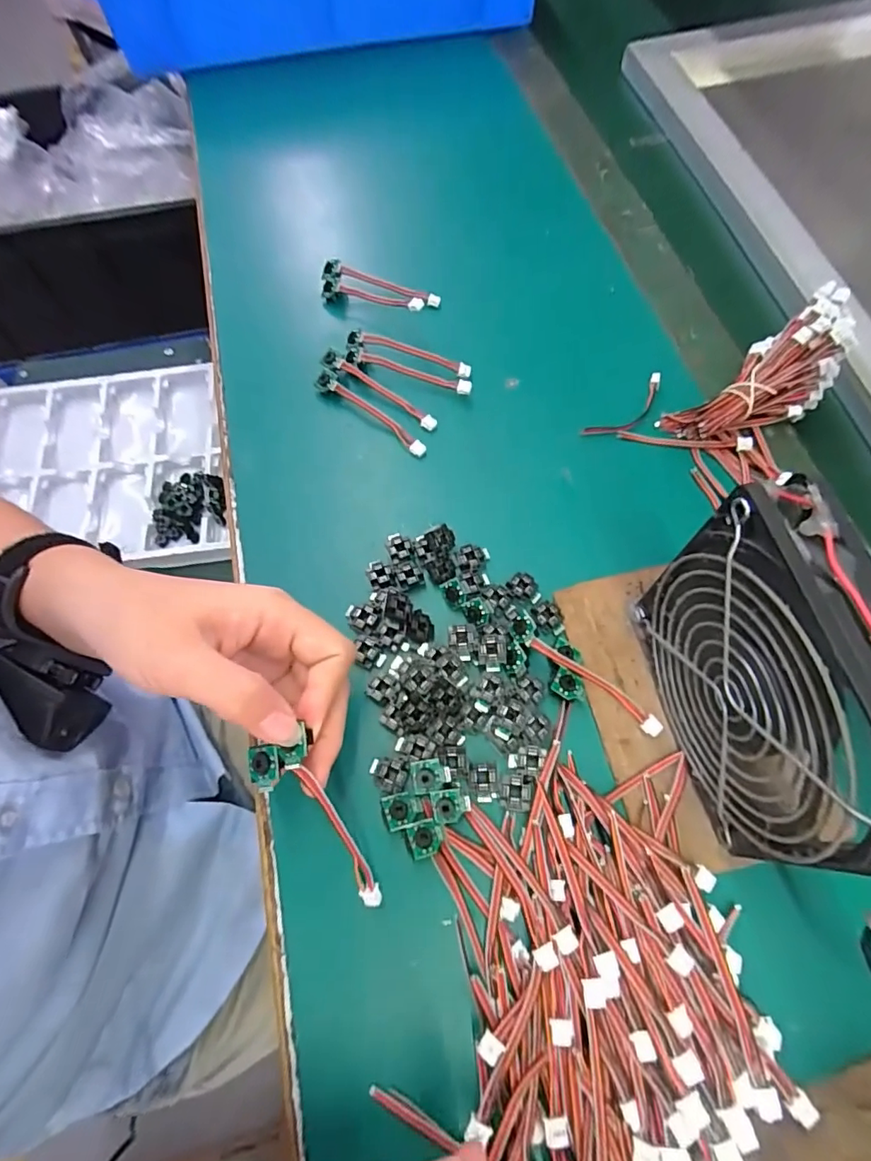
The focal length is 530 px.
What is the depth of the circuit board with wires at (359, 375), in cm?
34.0
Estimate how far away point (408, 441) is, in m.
0.33
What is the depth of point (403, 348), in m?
0.34
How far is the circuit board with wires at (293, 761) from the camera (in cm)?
21.8
